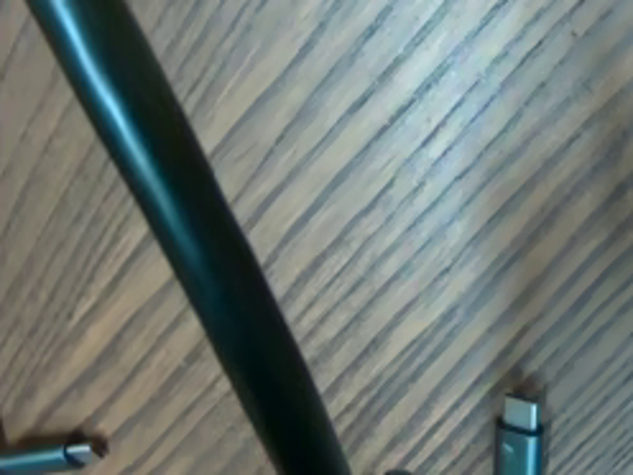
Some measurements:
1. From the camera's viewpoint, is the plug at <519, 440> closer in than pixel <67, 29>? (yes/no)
No.
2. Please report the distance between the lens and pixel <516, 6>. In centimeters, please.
17.1 centimeters.
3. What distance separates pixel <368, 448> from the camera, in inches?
8.3 inches.
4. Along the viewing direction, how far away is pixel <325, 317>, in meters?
0.205 meters.
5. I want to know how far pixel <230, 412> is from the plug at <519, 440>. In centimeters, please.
7.5 centimeters.
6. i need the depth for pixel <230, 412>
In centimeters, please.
22.2 centimeters.
